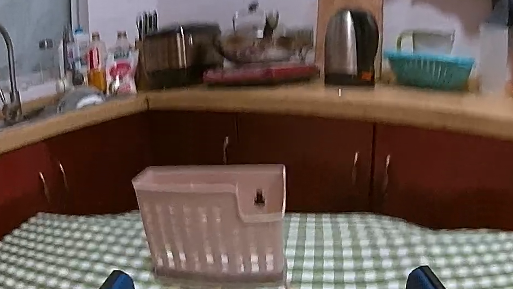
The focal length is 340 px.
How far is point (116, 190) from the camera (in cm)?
97.9
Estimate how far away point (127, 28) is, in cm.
148.6
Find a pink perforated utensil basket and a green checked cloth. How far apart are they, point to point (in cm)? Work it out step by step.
Pink perforated utensil basket: at (213, 221), depth ~ 39.5 cm
Green checked cloth: at (350, 264), depth ~ 47.0 cm
Gap across the image ~ 19.8 cm
Depth gap = 47.0 - 39.5 = 7.5 cm
Distance = sqrt(gap across the image**2 + depth gap**2) = sqrt(19.8**2 + 7.5**2) = 21.2 cm
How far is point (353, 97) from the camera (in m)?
0.731
